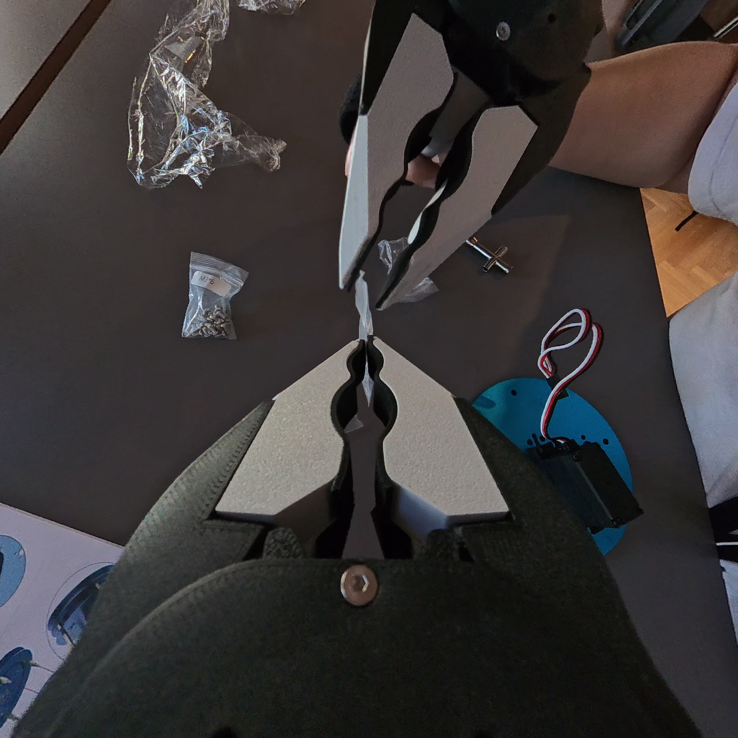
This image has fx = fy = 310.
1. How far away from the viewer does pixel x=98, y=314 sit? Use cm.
22.7
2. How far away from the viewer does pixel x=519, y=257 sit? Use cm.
26.8
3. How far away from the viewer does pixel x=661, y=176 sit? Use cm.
28.2
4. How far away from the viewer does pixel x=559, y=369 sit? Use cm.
23.7
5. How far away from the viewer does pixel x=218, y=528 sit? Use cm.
6.2
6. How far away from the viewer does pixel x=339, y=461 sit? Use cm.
7.6
